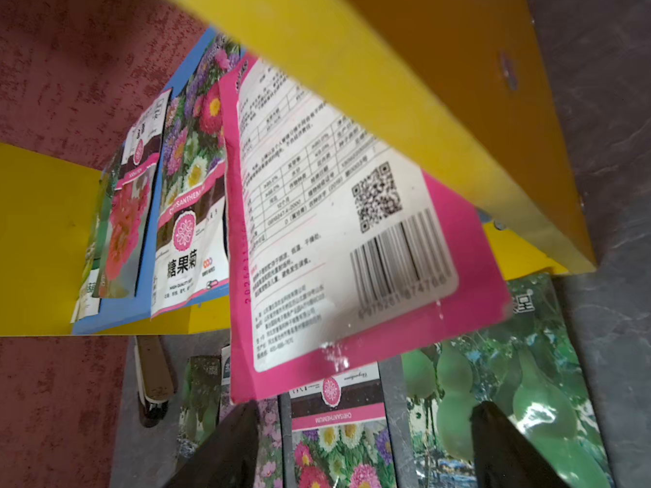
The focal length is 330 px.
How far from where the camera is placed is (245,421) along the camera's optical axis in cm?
9.1

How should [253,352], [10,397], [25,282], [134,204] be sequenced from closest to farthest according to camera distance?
1. [253,352]
2. [134,204]
3. [25,282]
4. [10,397]

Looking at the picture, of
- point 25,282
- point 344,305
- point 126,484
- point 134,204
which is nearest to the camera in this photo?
point 344,305

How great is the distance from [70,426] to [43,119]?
1.746 ft

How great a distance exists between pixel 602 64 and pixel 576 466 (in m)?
0.212

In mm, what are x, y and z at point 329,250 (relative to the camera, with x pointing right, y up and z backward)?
(2, -2, -113)

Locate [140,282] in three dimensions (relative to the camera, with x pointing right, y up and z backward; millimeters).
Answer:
(-141, -27, -269)

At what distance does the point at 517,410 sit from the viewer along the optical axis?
0.183 m

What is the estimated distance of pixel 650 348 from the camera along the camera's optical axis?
5.76 inches

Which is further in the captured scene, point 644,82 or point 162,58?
point 162,58

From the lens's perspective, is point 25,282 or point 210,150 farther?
point 25,282

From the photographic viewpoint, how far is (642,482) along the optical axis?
14.2 centimetres

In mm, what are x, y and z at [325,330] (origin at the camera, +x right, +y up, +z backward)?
(0, -26, -109)

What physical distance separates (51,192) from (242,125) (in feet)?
1.270

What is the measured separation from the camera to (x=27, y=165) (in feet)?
1.390

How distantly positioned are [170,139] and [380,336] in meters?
0.252

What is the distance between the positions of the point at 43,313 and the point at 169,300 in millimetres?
298

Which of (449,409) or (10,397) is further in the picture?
(10,397)

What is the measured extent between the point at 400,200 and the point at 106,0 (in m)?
0.482

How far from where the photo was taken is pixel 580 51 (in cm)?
18.8

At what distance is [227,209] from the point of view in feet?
0.556

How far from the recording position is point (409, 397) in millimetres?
235

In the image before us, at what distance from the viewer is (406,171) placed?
95mm
